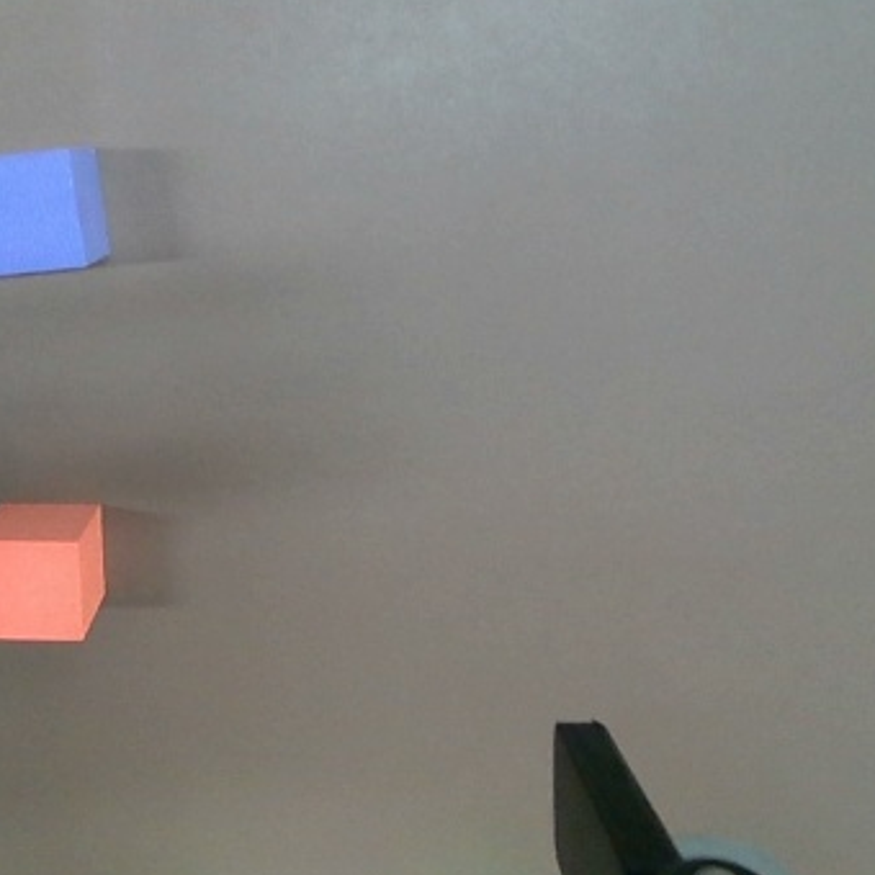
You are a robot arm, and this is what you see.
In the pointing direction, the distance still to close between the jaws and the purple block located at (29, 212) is 35.4 centimetres.
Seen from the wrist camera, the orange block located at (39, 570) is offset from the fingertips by 14.5 centimetres left.
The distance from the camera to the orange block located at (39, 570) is 55.1 centimetres.
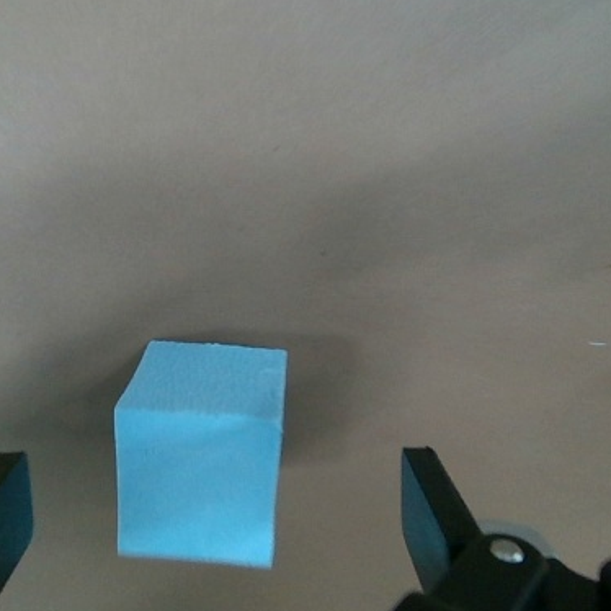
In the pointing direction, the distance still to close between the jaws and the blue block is 3.8 centimetres.
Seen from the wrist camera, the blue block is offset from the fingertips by 0.7 centimetres left.
